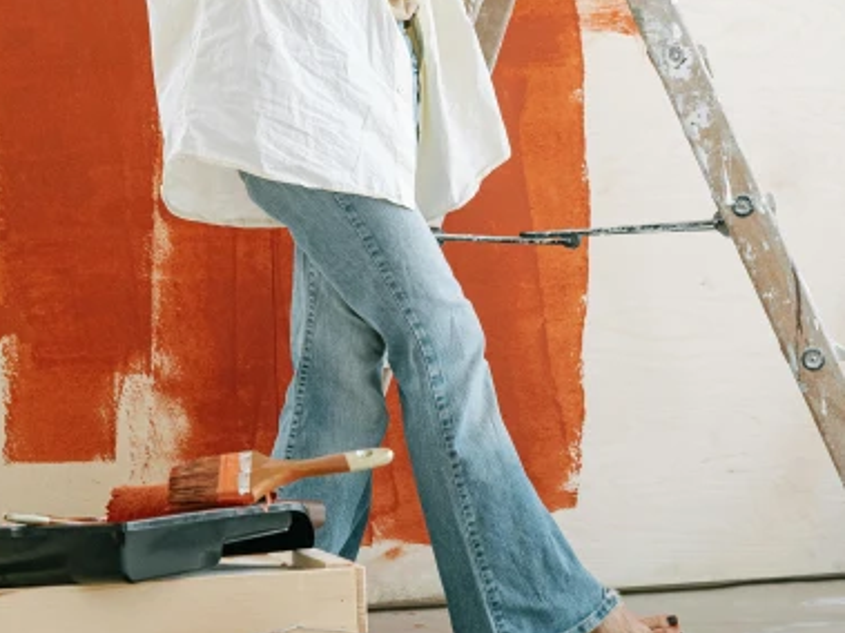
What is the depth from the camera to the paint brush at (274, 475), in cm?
181.6
